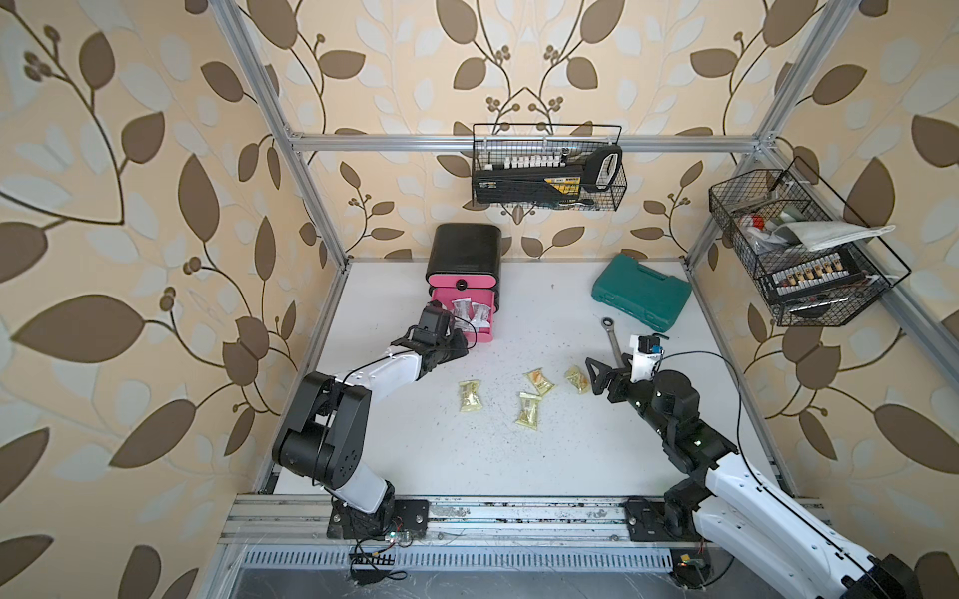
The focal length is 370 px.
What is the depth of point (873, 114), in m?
0.68
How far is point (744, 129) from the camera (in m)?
0.92
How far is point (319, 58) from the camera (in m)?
0.81
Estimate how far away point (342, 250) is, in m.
1.24
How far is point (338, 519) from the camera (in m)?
0.75
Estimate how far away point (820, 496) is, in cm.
78.4
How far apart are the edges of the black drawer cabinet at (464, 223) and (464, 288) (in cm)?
23.1
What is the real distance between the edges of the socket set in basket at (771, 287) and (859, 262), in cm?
13.3
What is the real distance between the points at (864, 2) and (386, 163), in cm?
105.5
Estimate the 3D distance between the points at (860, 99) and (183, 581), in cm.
152.8
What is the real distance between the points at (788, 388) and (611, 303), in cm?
45.5
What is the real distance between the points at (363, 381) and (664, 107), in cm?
89.7
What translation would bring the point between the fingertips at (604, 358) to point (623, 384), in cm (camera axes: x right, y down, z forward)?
0.6, 3.2, -10.3
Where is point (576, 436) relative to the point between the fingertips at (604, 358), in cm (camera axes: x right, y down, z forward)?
-4.9, 19.2, 5.7
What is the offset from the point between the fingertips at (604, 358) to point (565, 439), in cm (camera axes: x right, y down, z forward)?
-7.4, 19.8, 5.4
